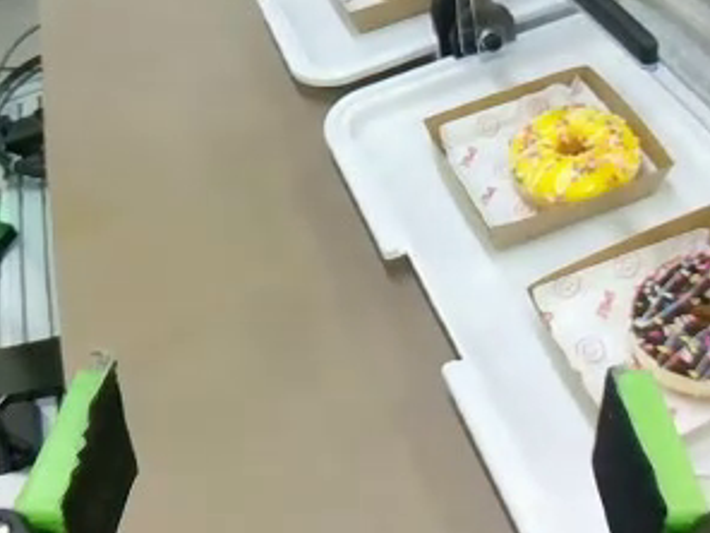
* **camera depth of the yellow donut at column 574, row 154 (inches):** 23.3
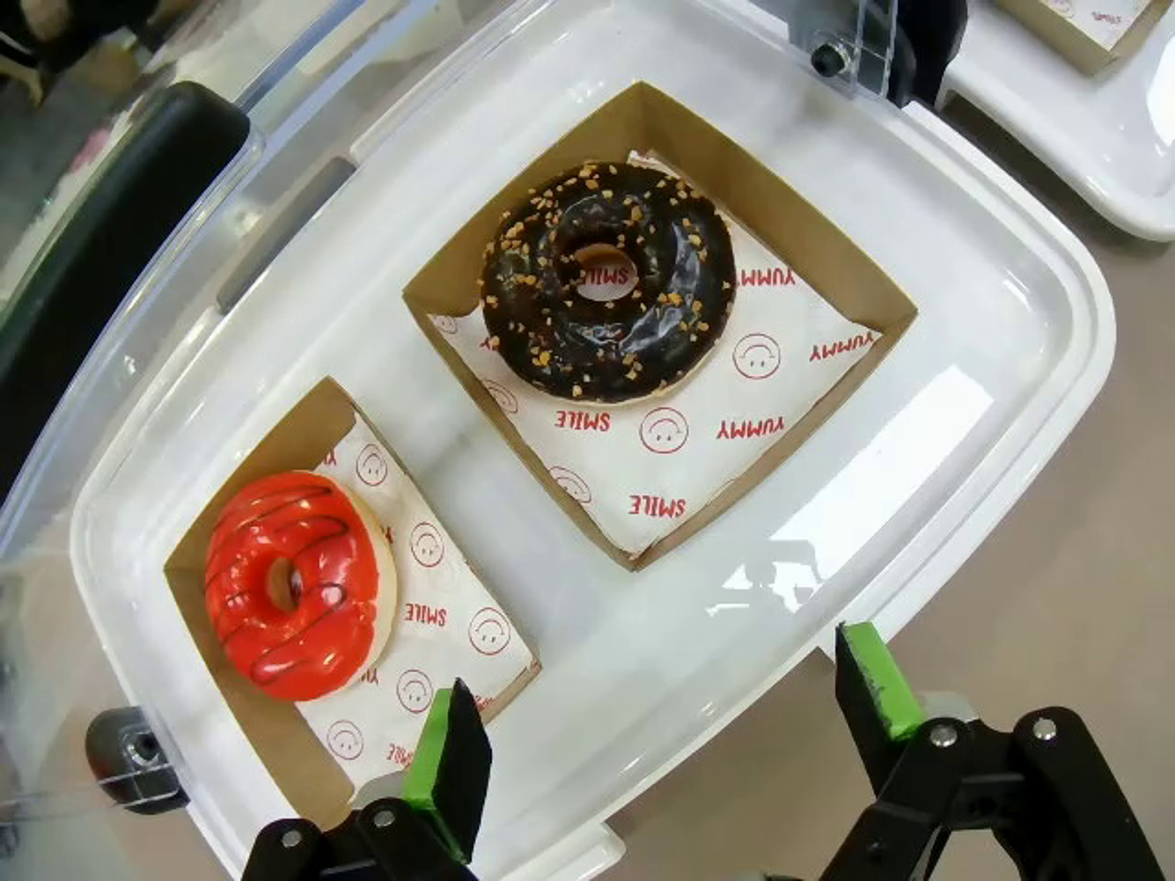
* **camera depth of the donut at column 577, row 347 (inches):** 8.8
